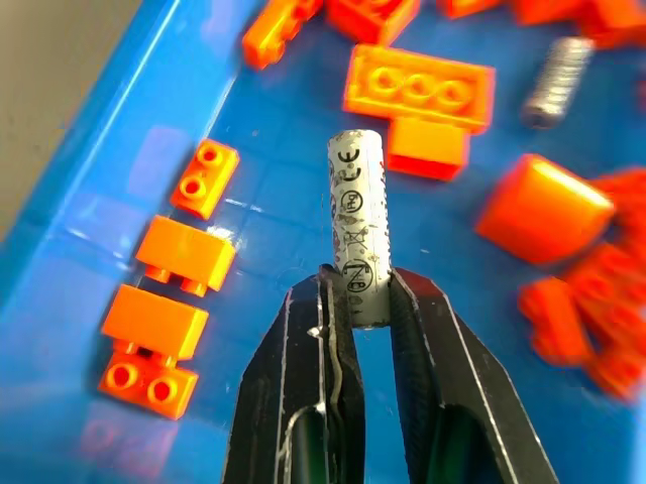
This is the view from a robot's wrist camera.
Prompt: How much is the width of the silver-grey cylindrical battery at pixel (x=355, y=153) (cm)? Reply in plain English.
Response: The true width of the silver-grey cylindrical battery at pixel (x=355, y=153) is 1.3 cm.

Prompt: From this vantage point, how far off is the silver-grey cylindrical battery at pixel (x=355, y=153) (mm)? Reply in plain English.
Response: The range from the camera to the silver-grey cylindrical battery at pixel (x=355, y=153) is 96 mm.

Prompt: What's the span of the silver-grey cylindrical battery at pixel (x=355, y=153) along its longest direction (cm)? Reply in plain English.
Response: Taking its longest dimension, the silver-grey cylindrical battery at pixel (x=355, y=153) measures about 4.7 cm.

